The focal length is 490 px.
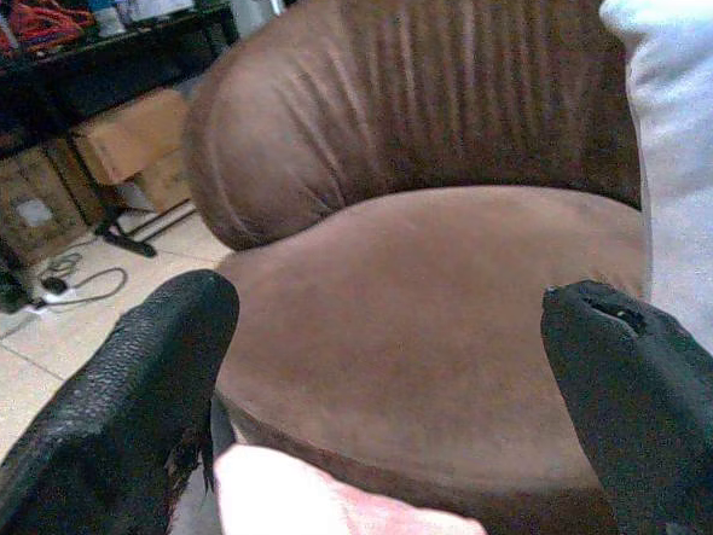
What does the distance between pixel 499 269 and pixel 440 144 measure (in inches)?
12.59

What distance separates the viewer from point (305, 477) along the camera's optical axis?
47.9cm

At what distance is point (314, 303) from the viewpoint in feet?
1.947

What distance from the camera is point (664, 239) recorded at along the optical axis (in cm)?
30.2

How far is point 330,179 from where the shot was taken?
0.847m

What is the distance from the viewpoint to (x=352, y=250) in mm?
686

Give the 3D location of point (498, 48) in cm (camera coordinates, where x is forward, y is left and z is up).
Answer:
(73.4, -21.2, 32.7)

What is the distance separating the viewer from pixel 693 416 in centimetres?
6.1

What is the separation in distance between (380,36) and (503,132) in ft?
0.838

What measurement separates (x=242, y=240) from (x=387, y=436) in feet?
1.492

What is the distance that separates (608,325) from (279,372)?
0.491m

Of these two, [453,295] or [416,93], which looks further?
[416,93]

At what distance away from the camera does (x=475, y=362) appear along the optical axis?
1.548 feet

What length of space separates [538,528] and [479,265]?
0.279m

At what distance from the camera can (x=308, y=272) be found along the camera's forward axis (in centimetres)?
65.8

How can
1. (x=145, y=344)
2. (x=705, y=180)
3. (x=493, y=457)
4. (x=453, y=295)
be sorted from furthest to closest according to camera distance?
(x=453, y=295), (x=493, y=457), (x=705, y=180), (x=145, y=344)

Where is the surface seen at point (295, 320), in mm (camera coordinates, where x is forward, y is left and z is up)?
(582, 72, -63)

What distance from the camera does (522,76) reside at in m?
0.724

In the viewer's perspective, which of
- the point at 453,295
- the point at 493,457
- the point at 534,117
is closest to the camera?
the point at 493,457

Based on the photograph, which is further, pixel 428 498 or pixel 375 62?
pixel 375 62

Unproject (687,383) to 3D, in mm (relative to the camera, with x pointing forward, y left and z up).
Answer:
(65, -43, -15)

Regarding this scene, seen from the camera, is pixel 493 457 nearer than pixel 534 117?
Yes

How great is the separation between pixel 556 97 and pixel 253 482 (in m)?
0.639
